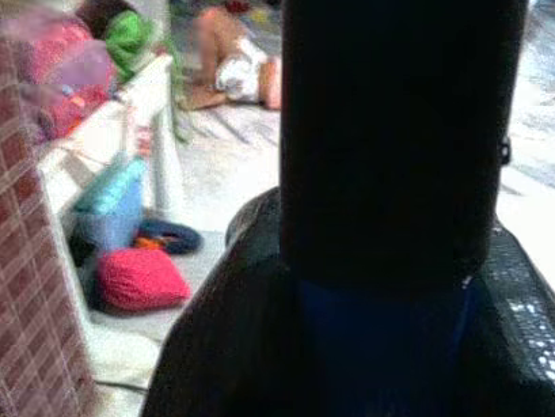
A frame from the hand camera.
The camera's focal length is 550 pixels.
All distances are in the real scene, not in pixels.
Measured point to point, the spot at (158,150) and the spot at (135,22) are 25.0 cm apart.
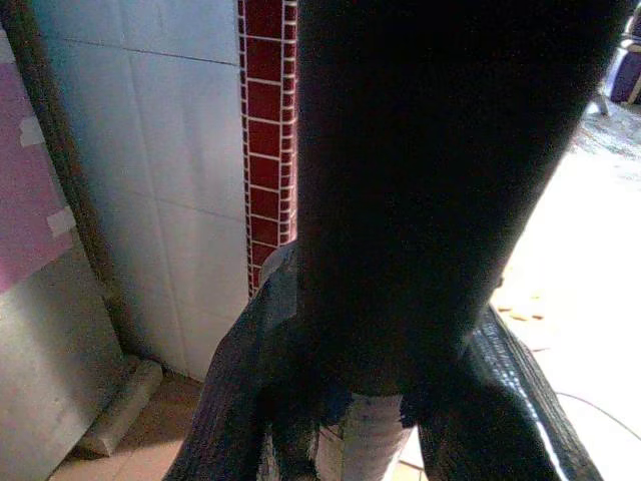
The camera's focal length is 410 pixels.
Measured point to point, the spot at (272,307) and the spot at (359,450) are 3.5 cm apart.
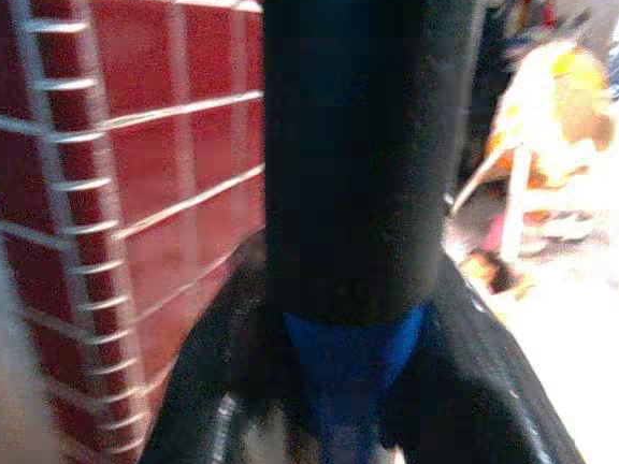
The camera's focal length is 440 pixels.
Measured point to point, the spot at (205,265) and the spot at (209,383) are 19.1 cm apart.
